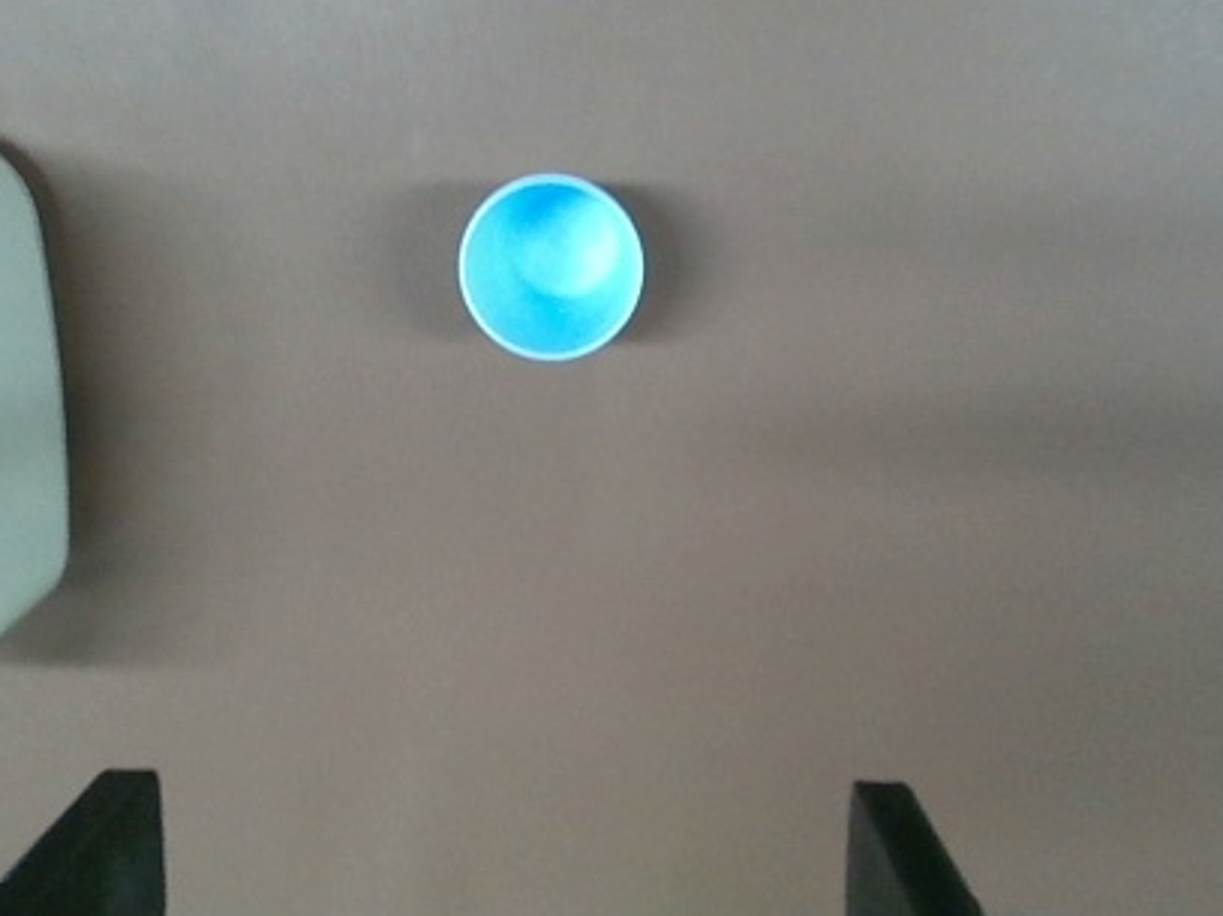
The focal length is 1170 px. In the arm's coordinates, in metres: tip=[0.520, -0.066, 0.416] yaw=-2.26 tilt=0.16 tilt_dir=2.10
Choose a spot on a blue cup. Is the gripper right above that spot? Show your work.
Blue cup: at (554, 253)
Spot straight below the gripper: (607, 323)
Gap right in the picture ≈ -0.025 m
Gap up in the picture ≈ 0.037 m
Picture right, in the arm's axes = (cos(yaw), sin(yaw)) = (cos(-2.26), sin(-2.26)) = (-0.636, -0.772)
Picture up, in the arm's axes = (-sin(yaw), cos(yaw)) = (0.772, -0.636)
Move = gap right × picture right + gap up × picture up = -0.025 × (-0.636, -0.772) + 0.037 × (0.772, -0.636) = (0.044, -0.004) m
Goal = tip + move = (0.520, -0.066) + (0.044, -0.004) = (0.564, -0.070) m
Length of the move = √(0.044² + (-0.004)²) = 0.044 m
Lined up (within 0.02 m)? 0.044 ≥ 0.02, so no
